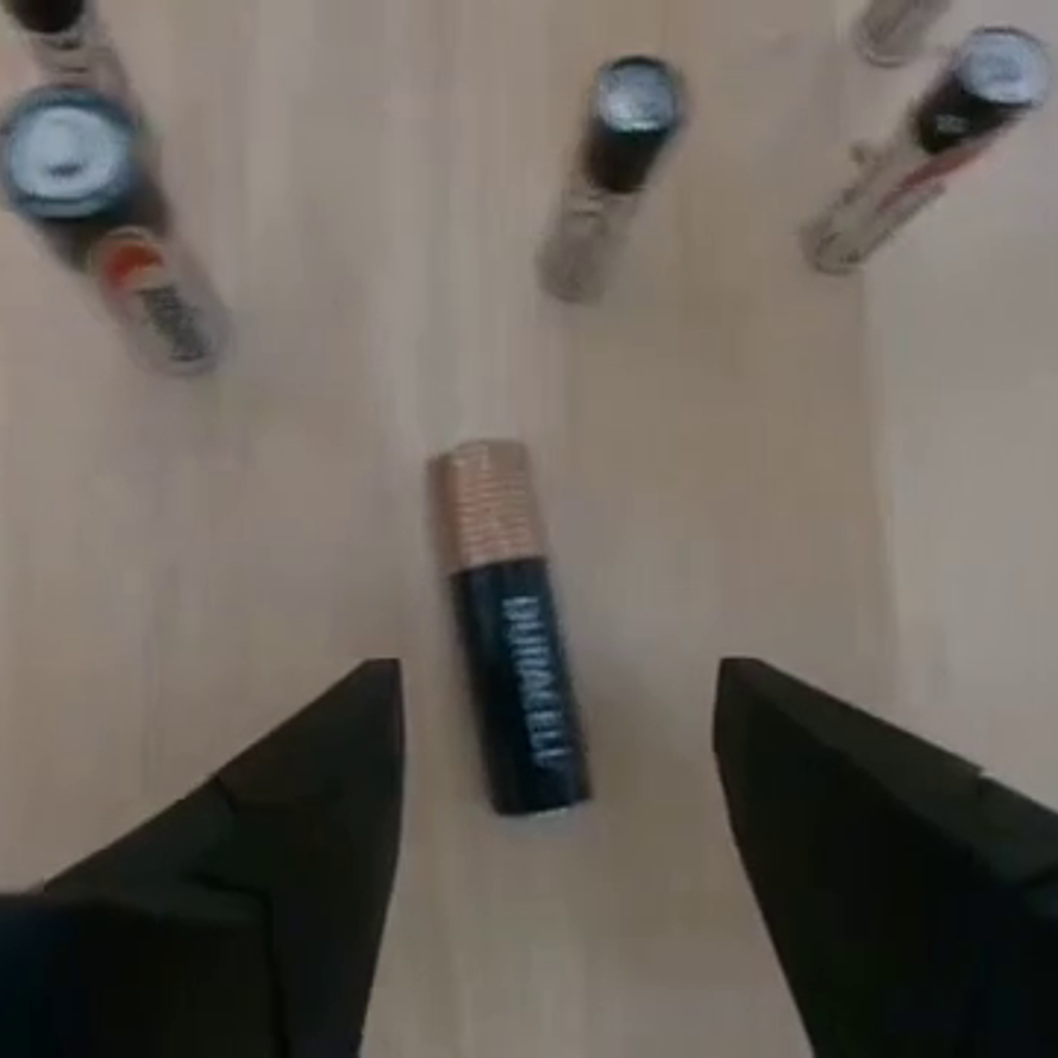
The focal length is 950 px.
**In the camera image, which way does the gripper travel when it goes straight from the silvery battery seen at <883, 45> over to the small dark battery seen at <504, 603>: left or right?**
left

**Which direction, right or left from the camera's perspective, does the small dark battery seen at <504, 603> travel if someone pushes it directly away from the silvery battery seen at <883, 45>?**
left

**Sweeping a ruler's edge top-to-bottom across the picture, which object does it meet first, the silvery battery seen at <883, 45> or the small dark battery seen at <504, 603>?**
the silvery battery

